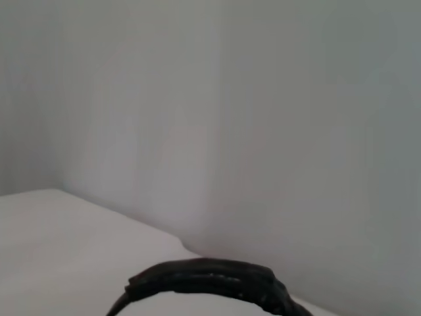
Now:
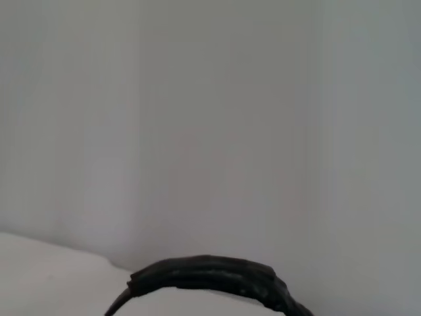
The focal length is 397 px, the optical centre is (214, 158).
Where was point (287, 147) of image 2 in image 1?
[386, 138]
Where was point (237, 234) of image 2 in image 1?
[319, 231]
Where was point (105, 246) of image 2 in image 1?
[179, 225]
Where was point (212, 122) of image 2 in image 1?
[298, 105]
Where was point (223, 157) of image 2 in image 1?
[307, 144]
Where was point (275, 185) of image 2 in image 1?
[367, 181]
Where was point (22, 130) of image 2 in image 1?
[106, 104]
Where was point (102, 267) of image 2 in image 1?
[175, 247]
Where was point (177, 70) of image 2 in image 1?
[261, 45]
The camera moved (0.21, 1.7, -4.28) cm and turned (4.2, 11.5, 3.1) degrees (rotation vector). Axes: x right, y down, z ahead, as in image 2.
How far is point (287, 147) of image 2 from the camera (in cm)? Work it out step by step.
In image 1: (386, 138)
Lens distortion: small
Corrected for the turn = (386, 138) rotated by (-4.2, -11.5, -3.1) degrees = (297, 161)
Disparity in y = 161 - 147 = 14 px
Pixels from centre = 161 - 158 = 3 px
Depth = (focal length × move down - pixels from centre × move ahead) / disparity = (397 × 1.7 - 3 × (-4.28)) / 14 = (674.9 - (-12.84)) / 14 = 687.74 / 14 = 49.1 cm
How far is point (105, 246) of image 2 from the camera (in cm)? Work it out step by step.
In image 1: (179, 225)
Lens distortion: small
Corrected for the turn = (179, 225) rotated by (-4.2, -11.5, -3.1) degrees = (100, 263)
Disparity in y = 263 - 246 = 17 px
Pixels from centre = 263 - 158 = 105 px
Depth = (focal length × move down - pixels from centre × move ahead) / disparity = (397 × 1.7 - 105 × (-4.28)) / 17 = (674.9 - (-449.4)) / 17 = 1124.3 / 17 = 66.1 cm
